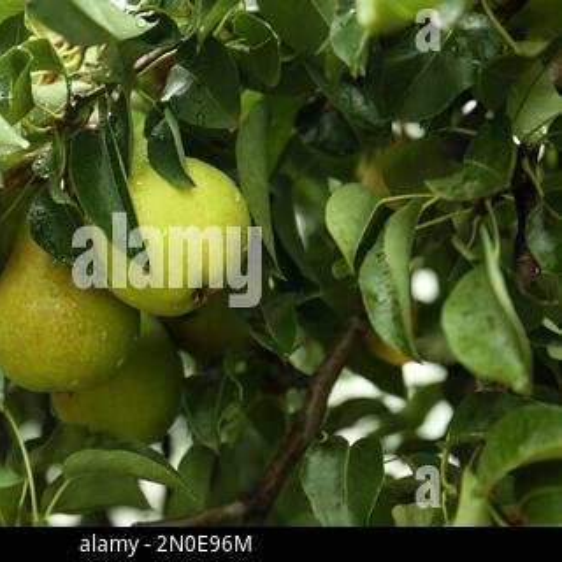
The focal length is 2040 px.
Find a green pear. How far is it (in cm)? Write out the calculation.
Location: (178, 215)
Edge pixels: (143, 309), (209, 165)
Size in pixels = √((209 − 143)² + (309 − 165)²) = 158 px
True size ≈ 6.8 cm
Distance = focal length × true size ÷ size in pixels = 2040 × 6.8 ÷ 158 = 87.8 cm
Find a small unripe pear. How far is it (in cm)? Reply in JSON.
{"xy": [53, 324], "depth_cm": 90.4}
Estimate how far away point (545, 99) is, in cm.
86.0
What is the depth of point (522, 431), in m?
0.78
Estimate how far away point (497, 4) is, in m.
0.87
